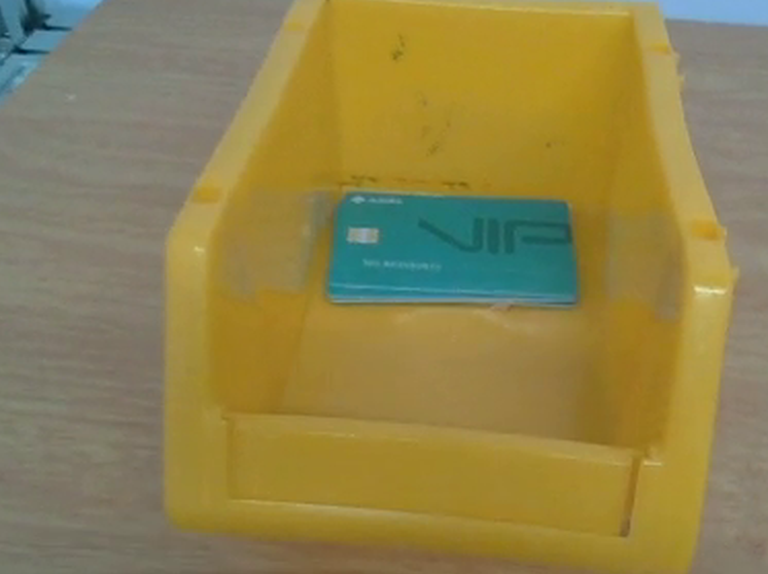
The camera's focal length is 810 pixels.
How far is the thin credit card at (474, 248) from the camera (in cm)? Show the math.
Physical size: about 8.4 cm
Endpoints: (334, 247), (573, 250)
Apparent size = sqrt((573 - 334)^2 + (250 - 247)^2) = 239 px
Depth = focal length * physical size / apparent size = 810 * 8.4 / 239 = 28.5 cm
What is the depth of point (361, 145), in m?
0.300
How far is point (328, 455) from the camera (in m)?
0.179
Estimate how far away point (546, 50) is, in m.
0.268
